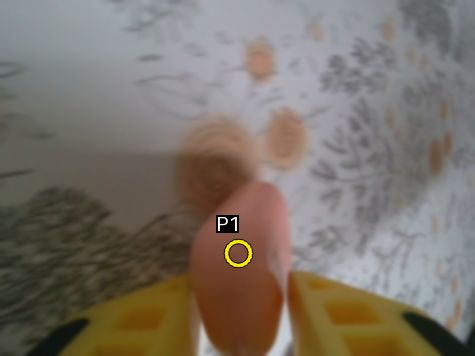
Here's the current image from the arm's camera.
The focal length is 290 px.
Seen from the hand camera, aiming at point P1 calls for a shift up.
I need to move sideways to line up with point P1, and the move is 2 mm left.
